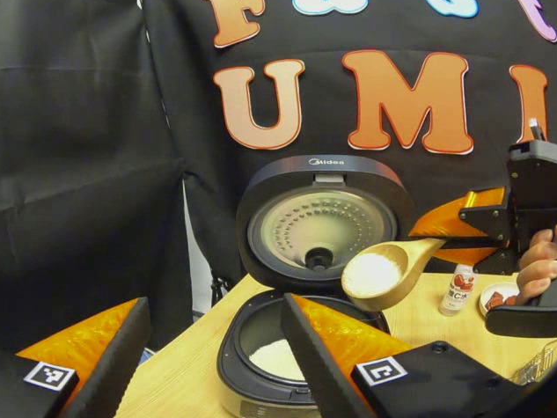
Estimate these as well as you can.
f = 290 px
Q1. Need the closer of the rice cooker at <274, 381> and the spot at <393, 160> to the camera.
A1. the rice cooker at <274, 381>

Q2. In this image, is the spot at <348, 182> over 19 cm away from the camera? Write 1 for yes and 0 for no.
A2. 1

